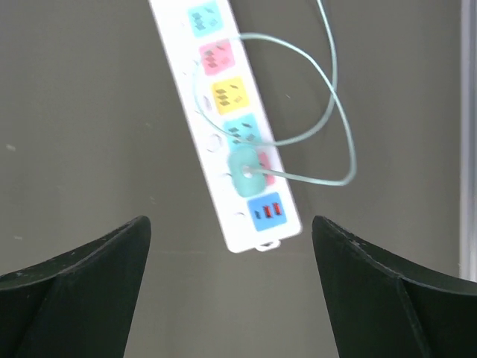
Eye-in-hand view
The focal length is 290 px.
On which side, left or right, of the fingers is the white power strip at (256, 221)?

right

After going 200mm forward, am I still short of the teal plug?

nope

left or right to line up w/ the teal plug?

right

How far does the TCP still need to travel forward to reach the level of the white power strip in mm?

80mm

